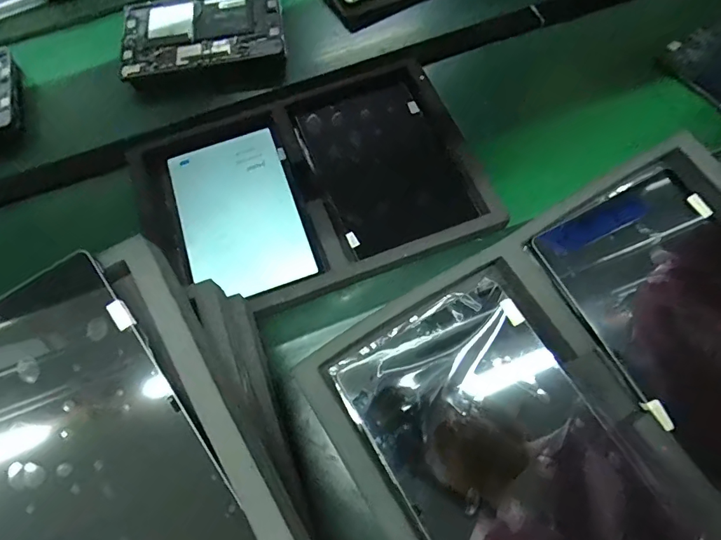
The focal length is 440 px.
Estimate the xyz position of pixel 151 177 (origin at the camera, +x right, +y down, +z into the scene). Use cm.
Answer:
(-28.8, -12.7, 60.8)

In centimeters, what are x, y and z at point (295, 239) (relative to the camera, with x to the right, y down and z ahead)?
(-8.2, -3.9, 56.4)

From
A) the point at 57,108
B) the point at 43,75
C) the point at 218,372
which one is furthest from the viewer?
the point at 43,75

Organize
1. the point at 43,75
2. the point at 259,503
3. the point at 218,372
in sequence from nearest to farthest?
1. the point at 259,503
2. the point at 218,372
3. the point at 43,75

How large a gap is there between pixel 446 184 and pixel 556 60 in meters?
0.338

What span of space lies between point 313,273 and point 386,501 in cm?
28.0

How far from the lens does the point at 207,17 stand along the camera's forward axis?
2.479 feet

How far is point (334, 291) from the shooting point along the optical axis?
526 mm

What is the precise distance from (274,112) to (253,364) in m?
0.379

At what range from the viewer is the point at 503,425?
26.48 inches

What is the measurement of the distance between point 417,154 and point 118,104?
501 millimetres

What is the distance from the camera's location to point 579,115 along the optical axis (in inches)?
29.16

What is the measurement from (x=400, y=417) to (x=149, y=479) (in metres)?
0.486

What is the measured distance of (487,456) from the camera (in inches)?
26.82

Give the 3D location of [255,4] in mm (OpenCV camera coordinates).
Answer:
(-184, -466, 774)

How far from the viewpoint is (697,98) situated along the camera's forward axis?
632 mm

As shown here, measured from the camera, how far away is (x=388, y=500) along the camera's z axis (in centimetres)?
32.6

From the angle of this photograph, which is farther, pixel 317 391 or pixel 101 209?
pixel 101 209

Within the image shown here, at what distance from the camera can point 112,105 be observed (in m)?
0.721

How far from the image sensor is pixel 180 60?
0.718 meters

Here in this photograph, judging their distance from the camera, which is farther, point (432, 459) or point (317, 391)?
point (432, 459)

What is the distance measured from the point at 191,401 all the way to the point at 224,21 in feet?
2.274
